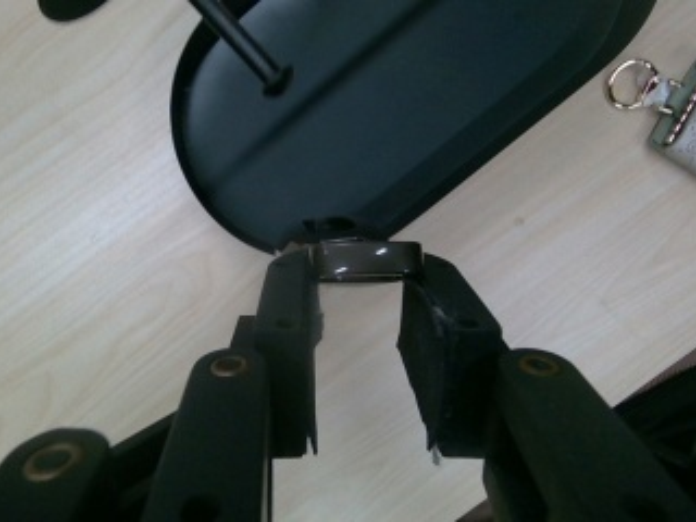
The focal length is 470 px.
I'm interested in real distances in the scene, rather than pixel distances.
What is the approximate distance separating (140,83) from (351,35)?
0.12 meters

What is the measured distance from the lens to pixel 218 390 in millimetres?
65

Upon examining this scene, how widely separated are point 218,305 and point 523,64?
23.3 cm

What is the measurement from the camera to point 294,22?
0.26 m

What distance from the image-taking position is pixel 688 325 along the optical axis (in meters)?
0.34

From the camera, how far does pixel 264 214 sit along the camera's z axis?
10.97 inches

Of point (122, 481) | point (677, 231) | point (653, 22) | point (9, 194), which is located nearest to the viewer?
point (122, 481)

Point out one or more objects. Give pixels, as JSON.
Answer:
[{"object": "dark ring", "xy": [366, 259]}]

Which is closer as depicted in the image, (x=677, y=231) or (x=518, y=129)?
(x=518, y=129)

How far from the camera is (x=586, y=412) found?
0.06 meters

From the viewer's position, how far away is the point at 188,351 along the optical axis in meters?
0.29

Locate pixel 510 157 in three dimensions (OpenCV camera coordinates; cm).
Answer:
(9.9, -6.4, 29.8)

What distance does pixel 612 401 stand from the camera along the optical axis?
33.8cm

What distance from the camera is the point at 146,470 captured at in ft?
0.20

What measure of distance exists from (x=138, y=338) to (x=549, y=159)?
27.8 cm

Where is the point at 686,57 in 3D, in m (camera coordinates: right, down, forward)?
(0.208, -0.126, 0.305)

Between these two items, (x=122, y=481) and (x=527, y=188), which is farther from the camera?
(x=527, y=188)

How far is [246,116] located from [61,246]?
0.13 meters
